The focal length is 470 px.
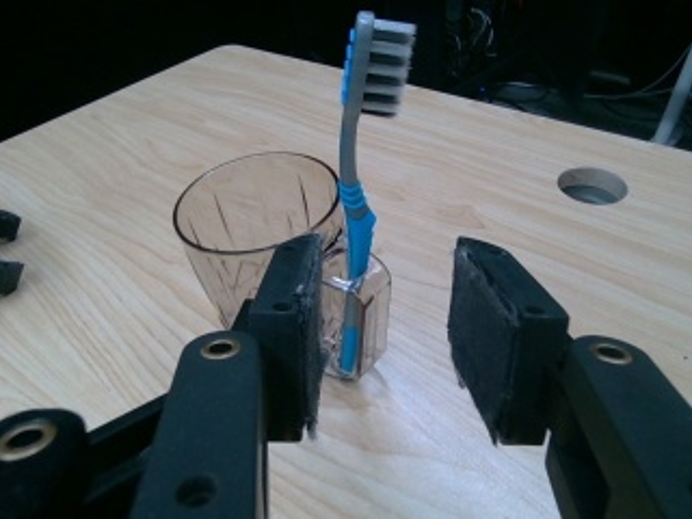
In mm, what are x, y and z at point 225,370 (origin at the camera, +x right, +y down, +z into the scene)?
(-17, 16, 66)

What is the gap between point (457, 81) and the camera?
1.792 metres

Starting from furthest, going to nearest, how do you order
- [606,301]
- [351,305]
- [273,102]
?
[273,102] → [606,301] → [351,305]

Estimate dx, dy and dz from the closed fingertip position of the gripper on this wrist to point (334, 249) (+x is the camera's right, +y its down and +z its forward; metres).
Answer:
(-0.015, -0.011, 0.093)

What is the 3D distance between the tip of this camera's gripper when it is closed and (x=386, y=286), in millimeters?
90

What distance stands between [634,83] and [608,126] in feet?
1.109

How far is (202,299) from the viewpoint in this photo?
31.3 cm

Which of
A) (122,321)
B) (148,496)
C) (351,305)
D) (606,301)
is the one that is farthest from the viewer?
(122,321)

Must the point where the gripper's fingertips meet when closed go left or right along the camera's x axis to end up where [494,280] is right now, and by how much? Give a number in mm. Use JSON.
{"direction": "right", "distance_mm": 17}

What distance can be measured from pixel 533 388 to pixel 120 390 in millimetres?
254

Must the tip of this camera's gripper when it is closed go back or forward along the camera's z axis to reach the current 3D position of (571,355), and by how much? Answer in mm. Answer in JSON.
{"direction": "back", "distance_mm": 43}

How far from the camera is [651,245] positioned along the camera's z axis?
30.9cm

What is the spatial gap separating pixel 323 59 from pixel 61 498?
5.540 ft

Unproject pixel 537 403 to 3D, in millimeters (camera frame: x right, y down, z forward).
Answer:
(32, 24, 77)

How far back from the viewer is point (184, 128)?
499 mm

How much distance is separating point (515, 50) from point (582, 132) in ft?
5.574

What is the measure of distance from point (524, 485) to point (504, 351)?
0.166 meters

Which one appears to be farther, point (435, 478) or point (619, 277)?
point (619, 277)

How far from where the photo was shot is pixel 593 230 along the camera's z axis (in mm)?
324

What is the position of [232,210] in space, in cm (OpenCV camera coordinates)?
(-6.1, -2.6, 25.4)

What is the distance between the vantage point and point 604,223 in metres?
0.328

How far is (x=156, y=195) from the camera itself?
410mm

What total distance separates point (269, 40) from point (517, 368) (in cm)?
151.9

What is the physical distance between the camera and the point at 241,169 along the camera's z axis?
0.248 m

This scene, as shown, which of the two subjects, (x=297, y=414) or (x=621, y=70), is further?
(x=621, y=70)

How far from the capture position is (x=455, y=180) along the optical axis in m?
0.383

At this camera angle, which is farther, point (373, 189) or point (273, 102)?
point (273, 102)
